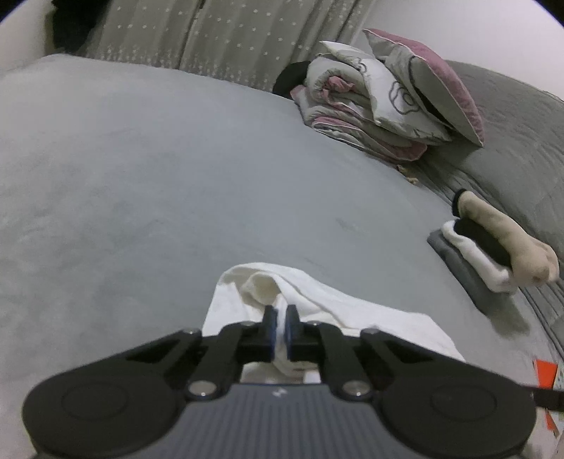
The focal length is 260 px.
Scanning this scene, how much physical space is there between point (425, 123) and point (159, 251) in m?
0.909

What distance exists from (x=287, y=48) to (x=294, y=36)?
13.2 cm

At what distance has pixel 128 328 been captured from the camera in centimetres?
13.9

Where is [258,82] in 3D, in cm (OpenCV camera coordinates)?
(-18.0, -140.6, 191.0)

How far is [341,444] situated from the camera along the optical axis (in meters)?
0.041

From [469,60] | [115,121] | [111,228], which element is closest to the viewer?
[111,228]

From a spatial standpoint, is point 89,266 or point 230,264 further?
point 230,264

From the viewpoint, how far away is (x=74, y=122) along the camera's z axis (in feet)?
0.998

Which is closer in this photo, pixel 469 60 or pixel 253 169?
pixel 253 169

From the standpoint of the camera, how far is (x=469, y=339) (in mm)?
270

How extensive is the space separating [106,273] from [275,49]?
2.290 metres

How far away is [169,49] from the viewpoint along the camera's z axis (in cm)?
155.3

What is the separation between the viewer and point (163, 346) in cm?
8.2

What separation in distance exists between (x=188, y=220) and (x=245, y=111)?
563 mm

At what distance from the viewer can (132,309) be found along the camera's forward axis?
15.0 centimetres

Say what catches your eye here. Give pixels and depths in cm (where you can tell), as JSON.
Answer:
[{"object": "grey bed cover", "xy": [148, 184], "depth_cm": 25.8}, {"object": "white garment", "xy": [318, 303]}, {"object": "pillow", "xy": [387, 102], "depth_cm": 69.9}]

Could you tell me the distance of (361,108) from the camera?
792 mm

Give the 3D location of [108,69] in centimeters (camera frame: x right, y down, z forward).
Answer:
(-69.1, -71.9, 69.7)
